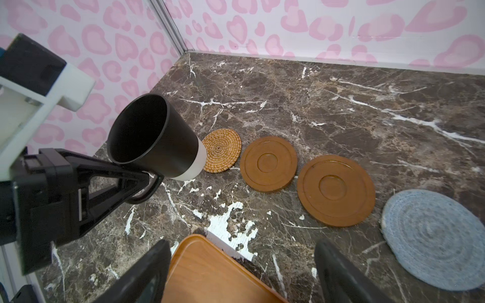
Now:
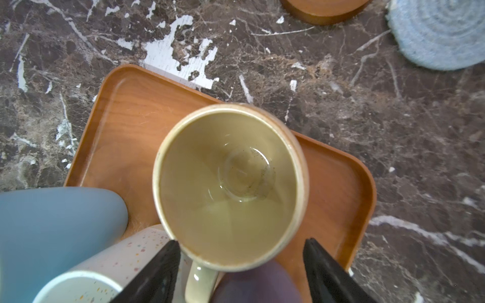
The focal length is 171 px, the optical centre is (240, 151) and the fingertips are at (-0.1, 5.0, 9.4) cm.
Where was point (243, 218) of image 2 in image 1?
out of view
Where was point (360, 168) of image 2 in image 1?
out of view
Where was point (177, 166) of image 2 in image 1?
out of view
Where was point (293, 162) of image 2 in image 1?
out of view
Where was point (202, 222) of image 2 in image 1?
out of view
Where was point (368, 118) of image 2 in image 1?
out of view
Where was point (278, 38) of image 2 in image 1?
[301, 231]
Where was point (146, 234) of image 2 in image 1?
out of view
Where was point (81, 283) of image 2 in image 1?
out of view
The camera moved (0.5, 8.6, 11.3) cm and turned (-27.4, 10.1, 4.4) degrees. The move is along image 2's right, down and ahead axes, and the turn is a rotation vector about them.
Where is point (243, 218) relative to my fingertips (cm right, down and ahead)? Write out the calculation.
Match in image 1: out of view, so can't triangulate
Estimated depth ≈ 13.0 cm
Right of the camera ≈ 0.2 cm
Down from the camera ≈ 4.8 cm
From the fingertips = (right, down, depth) − fingertips = (0.2, 4.8, 13.0) − (-0.1, 5.0, 9.4) = (0.3, -0.2, 3.6) cm
Between the fingers? no
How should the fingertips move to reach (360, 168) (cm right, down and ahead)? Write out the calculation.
Match in image 1: out of view, so can't triangulate
Estimated depth ≈ 15.5 cm
Right of the camera = (x − centre x) × depth ÷ focal length = (360 − 240) × 15.5 ÷ 171 = 10.9 cm
Down from the camera = (y − centre y) × depth ÷ focal length = (168 − 151) × 15.5 ÷ 171 = 1.5 cm
From the fingertips = (right, down, depth) − fingertips = (10.9, 1.5, 15.5) − (-0.1, 5.0, 9.4) = (11.0, -3.5, 6.1) cm
Between the fingers? no
